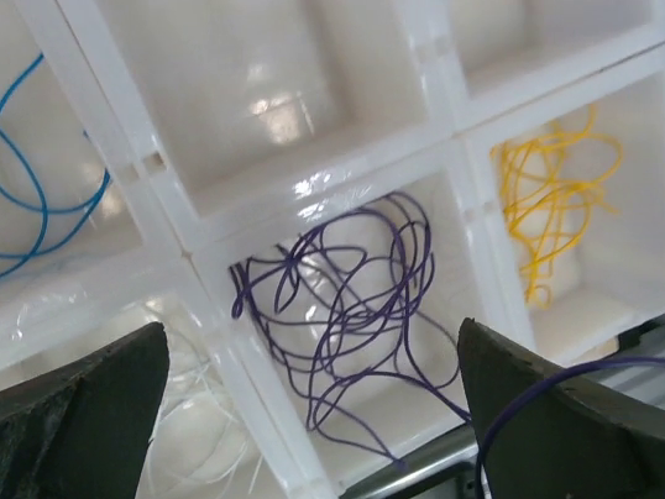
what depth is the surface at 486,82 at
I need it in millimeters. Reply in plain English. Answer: The surface at 486,82 appears at a camera distance of 227 millimeters.
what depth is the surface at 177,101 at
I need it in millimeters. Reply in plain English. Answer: The surface at 177,101 appears at a camera distance of 240 millimeters.
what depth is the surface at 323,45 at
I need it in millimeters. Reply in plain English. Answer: The surface at 323,45 appears at a camera distance of 253 millimeters.
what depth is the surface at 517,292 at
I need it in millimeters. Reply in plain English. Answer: The surface at 517,292 appears at a camera distance of 231 millimeters.
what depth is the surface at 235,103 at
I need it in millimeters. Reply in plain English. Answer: The surface at 235,103 appears at a camera distance of 249 millimeters.
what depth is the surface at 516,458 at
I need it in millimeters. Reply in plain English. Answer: The surface at 516,458 appears at a camera distance of 106 millimeters.
